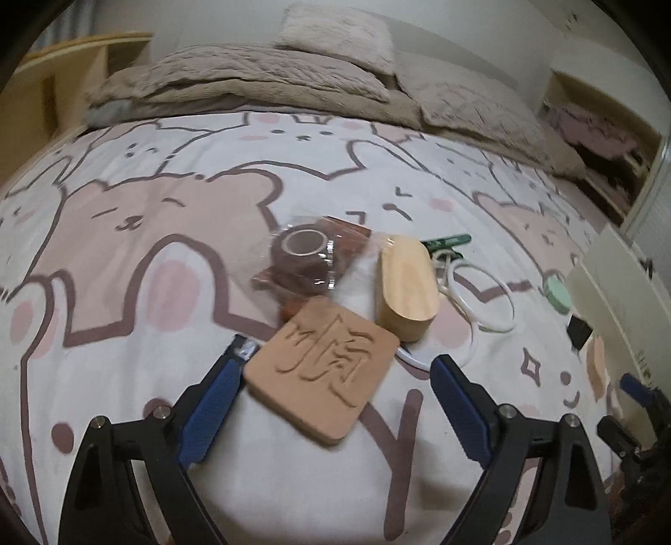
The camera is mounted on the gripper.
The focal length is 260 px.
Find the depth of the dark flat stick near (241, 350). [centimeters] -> 14 cm
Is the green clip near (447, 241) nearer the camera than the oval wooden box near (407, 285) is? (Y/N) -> N
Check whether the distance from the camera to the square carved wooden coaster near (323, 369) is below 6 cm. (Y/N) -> N
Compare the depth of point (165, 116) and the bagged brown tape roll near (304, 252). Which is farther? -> point (165, 116)
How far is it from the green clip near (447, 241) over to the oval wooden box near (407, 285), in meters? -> 0.09 m
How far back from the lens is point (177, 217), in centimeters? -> 21 cm
